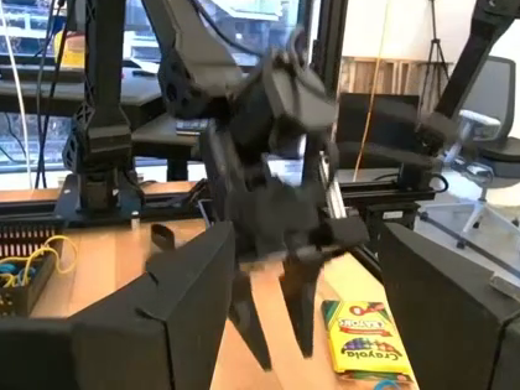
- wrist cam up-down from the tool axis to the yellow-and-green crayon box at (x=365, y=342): 244 mm down
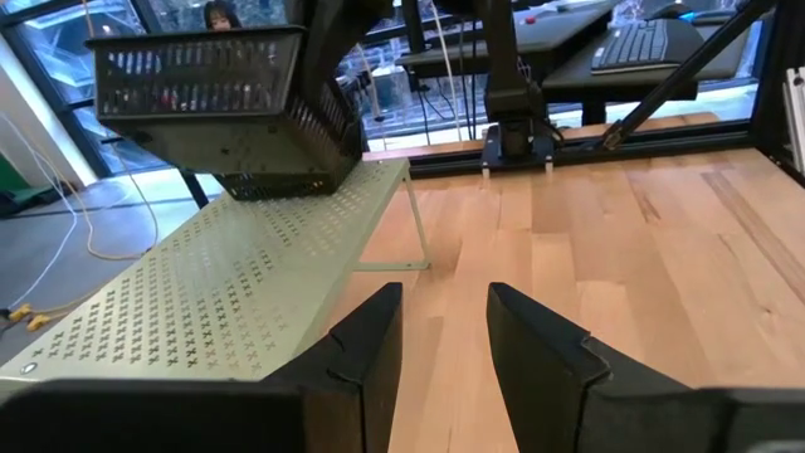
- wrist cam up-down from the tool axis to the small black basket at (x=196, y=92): 50 mm up
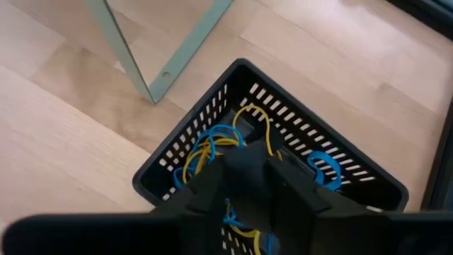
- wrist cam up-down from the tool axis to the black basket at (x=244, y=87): 21 mm up
